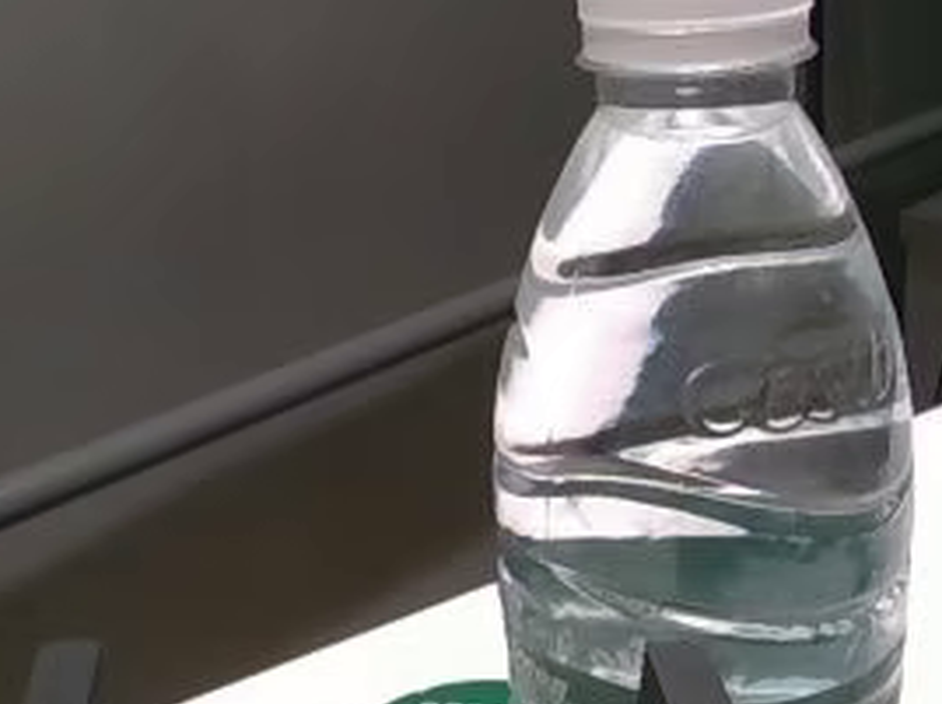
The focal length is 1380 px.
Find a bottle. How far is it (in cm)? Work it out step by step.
Pixel: (705, 397)
Edge pixels: (495, 444), (908, 444)
Span in the image = 908 - 495 = 413 px
Real span ≈ 5.6 cm
Depth = focal length × real span / span in the image = 1380 × 5.6 / 413 = 18.7 cm
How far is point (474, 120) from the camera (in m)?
1.040
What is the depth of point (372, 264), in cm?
100.8
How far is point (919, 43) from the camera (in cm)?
141.5
